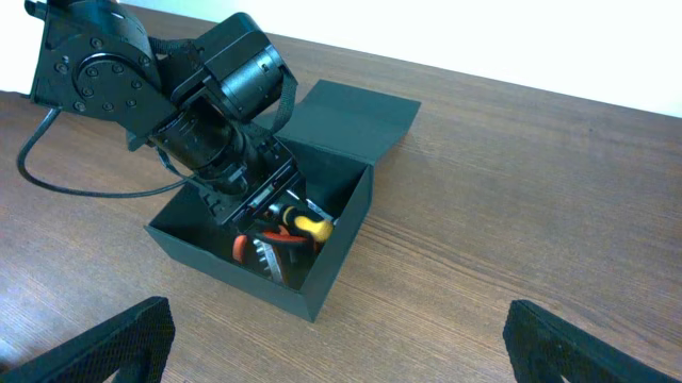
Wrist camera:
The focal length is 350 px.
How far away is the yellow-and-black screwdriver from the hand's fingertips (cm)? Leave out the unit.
29.8
